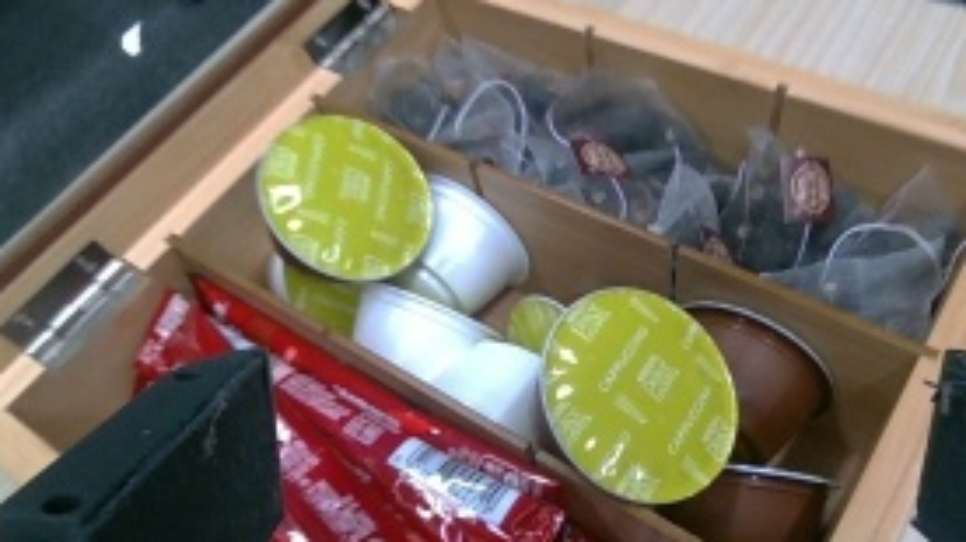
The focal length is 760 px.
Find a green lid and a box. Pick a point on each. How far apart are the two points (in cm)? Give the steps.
Green lid: pixel (341, 180), depth ≈ 22.6 cm
Box: pixel (155, 218), depth ≈ 24.4 cm
Offset across the image ≈ 6.5 cm
Depth offset = 24.4 − 22.6 = 1.8 cm
Distance = √(offset across the image² + depth offset²) = √(6.5² + 1.8²) = 6.7 cm
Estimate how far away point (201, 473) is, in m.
0.08
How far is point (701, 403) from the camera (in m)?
0.19
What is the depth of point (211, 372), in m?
0.09
